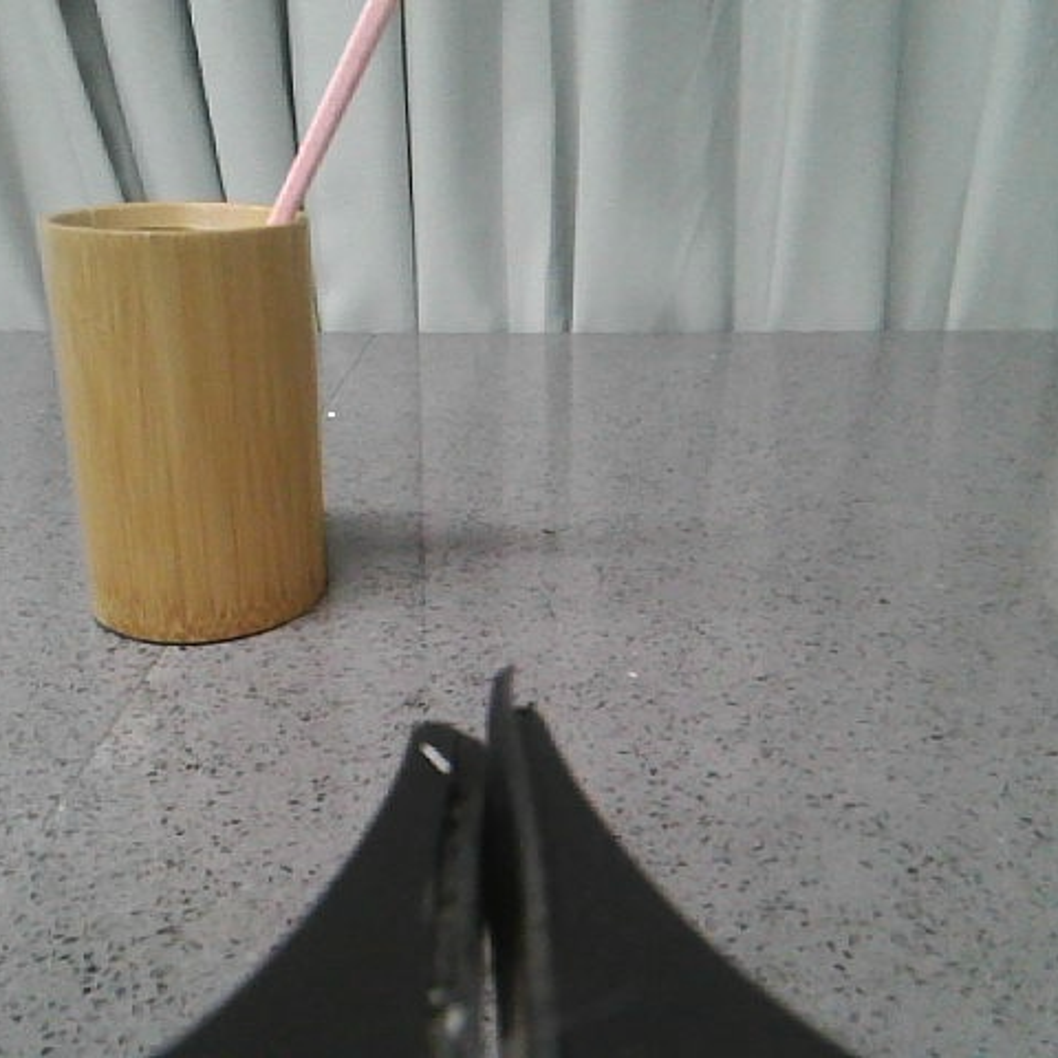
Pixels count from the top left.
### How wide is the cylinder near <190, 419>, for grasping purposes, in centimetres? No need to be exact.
I'd say 8 centimetres.

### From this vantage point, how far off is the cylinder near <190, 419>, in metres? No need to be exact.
I'd estimate 0.32 metres.

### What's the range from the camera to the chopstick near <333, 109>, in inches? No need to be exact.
Somewhere near 13 inches.

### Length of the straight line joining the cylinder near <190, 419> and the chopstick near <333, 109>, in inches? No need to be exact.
About 4 inches.

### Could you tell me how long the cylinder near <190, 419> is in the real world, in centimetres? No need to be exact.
15 centimetres or so.

